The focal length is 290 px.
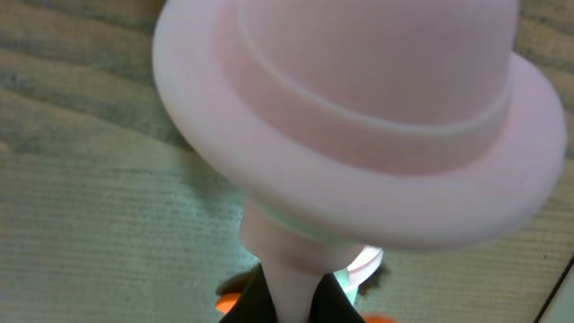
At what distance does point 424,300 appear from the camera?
13.1cm

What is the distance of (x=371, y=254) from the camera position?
0.368 ft

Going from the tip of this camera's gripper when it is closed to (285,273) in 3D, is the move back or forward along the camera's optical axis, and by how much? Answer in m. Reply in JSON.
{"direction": "back", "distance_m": 0.019}

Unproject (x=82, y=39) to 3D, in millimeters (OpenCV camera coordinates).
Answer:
(-57, -34, 78)

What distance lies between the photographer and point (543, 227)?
117mm

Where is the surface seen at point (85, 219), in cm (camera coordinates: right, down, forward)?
(-7.3, 2.0, 10.2)

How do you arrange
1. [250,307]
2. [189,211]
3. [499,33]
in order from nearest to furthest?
[250,307] < [499,33] < [189,211]

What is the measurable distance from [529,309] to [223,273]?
0.146m

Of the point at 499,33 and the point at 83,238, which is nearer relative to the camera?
the point at 499,33

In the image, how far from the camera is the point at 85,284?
115 millimetres

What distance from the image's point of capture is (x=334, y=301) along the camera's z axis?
0.205ft

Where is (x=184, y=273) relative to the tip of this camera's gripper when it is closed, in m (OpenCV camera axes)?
(-0.041, 0.011, 0.020)

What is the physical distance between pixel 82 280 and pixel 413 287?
0.451ft

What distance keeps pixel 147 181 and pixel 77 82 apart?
0.035m

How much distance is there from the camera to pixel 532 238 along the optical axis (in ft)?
0.392

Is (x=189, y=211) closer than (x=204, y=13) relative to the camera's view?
No

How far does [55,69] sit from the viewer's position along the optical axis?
0.266 ft

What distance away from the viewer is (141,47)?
80 millimetres

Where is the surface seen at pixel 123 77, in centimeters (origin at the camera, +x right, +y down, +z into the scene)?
(-4.8, -2.4, 8.3)

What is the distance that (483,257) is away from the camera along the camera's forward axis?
0.122 metres

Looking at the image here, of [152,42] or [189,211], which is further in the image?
[189,211]

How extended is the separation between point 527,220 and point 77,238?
0.173 m

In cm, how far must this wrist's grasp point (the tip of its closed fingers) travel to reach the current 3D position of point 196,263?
4.1

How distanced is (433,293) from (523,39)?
105 millimetres

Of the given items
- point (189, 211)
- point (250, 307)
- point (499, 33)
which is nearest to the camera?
point (250, 307)

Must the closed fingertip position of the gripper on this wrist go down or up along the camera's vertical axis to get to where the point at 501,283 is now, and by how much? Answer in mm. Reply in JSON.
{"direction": "down", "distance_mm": 21}

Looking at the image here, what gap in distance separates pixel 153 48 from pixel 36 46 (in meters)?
0.032
